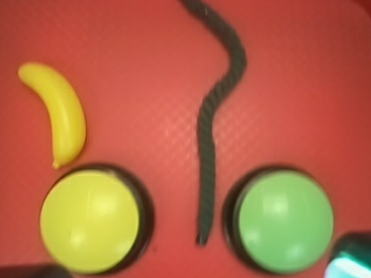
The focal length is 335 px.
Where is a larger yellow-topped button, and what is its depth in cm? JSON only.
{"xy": [90, 221], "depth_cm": 23.2}
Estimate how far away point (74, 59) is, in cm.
27.8
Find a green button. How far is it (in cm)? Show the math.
Position in the image: (285, 221)
Endpoints: (282, 169), (287, 273)
Apparent size = sqrt((287 - 282)^2 + (273 - 169)^2) = 104 px
True size: about 7.5 cm
Depth = focal length * true size / apparent size = 335 * 7.5 / 104 = 24.2 cm
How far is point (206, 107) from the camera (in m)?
0.276
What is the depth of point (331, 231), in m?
0.245
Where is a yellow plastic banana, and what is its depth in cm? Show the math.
Position in the image: (62, 112)
Endpoints: (39, 63), (76, 158)
Apparent size = sqrt((76 - 39)^2 + (158 - 63)^2) = 102 px
True size: about 8.2 cm
Depth = focal length * true size / apparent size = 335 * 8.2 / 102 = 26.9 cm
